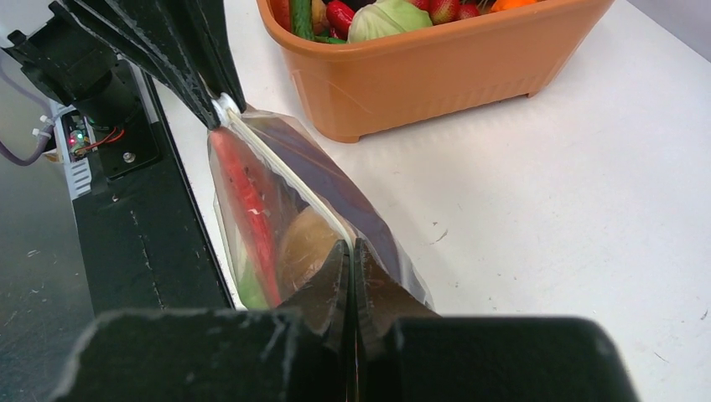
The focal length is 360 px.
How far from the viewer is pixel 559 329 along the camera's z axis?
1.28 inches

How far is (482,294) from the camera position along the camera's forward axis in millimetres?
375

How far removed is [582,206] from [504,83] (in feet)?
0.551

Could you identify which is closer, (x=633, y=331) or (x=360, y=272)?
(x=360, y=272)

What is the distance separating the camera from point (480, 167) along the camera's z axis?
0.439 meters

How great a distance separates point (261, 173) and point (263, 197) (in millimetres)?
13

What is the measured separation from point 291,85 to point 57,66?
0.849 ft

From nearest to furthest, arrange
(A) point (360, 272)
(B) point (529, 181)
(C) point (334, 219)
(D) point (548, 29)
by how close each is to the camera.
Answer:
(A) point (360, 272)
(C) point (334, 219)
(D) point (548, 29)
(B) point (529, 181)

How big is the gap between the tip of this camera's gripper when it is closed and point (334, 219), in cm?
1.6

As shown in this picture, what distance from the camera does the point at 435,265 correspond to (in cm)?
38.9

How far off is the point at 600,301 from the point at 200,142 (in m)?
0.499

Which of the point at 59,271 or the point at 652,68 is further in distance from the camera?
the point at 652,68

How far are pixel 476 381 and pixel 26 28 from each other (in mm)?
524

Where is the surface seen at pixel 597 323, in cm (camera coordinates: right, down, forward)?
(24.1, 11.9, 35.8)

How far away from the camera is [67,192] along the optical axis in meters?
0.448

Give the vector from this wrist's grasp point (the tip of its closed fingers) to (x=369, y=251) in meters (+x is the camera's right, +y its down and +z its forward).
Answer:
(0.006, -0.001, -0.018)

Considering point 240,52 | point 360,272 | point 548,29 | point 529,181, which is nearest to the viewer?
point 360,272

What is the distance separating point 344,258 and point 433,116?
36.1 cm

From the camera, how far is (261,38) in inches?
21.66

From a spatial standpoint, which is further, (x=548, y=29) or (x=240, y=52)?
(x=240, y=52)

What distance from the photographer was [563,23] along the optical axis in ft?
1.135

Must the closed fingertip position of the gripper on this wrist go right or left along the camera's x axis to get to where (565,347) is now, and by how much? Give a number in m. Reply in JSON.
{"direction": "right", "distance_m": 0.020}

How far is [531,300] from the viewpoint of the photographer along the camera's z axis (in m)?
0.370

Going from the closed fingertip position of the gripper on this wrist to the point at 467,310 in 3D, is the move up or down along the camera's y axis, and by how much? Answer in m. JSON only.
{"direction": "down", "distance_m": 0.090}

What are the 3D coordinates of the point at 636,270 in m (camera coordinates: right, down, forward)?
(0.298, 0.070, 0.380)

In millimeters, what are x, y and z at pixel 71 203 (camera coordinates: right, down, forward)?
(-350, -2, 441)

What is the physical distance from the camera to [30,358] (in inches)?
14.35
